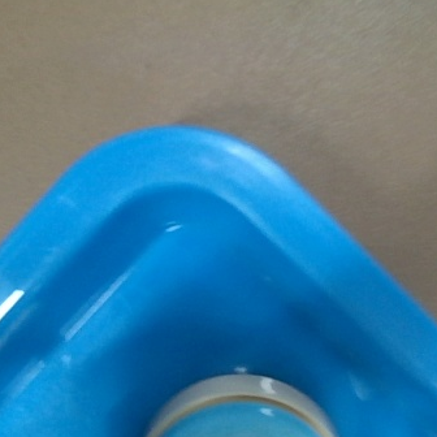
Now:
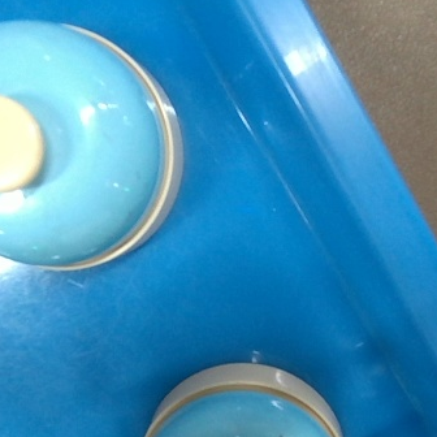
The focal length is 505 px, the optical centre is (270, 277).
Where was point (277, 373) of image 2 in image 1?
moved
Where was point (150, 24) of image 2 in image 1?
[291, 350]
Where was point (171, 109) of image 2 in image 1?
[328, 424]
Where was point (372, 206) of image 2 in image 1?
out of view
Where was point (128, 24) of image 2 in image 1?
[271, 354]
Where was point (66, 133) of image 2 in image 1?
out of view
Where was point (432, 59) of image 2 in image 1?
out of view
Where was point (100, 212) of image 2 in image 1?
out of view
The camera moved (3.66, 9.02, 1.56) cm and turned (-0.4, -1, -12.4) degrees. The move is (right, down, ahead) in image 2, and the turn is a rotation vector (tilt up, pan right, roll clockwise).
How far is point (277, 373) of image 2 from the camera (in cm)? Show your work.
Match in image 1: it moved, so can't triangulate
Depth by eye ≈ 15.2 cm
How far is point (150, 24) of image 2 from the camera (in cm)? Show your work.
Match in image 1: (291, 350)
Lens distortion: small
Without the rotation = (291, 350) rotated by (0.4, 1, 12.4) degrees = (284, 350)
Disparity in y = 350 - 24 = 326 px
Pixels from centre = 350 - 277 = 73 px
Depth = (focal length × move down - pixels from centre × move ahead) / disparity = (505 × 9.02 - 73 × 1.56) / 326 = (4555.1 - 113.88) / 326 = 4441.22 / 326 = 13.6 cm
